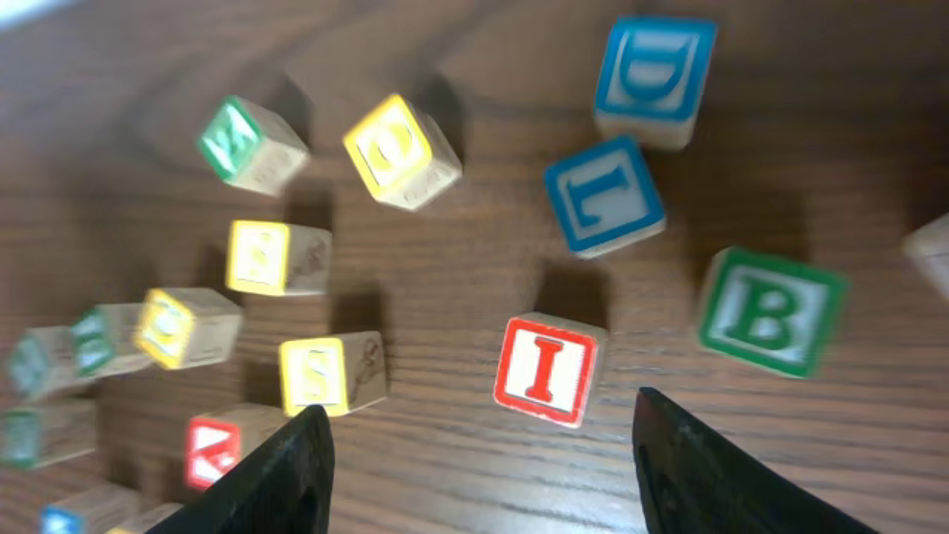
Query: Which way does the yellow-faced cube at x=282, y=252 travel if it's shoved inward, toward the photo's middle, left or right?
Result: right
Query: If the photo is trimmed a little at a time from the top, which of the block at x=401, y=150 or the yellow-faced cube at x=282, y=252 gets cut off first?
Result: the block
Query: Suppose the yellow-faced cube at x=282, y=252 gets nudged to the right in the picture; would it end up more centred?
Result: yes
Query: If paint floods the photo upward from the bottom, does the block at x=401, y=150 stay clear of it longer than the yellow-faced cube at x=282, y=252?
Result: yes
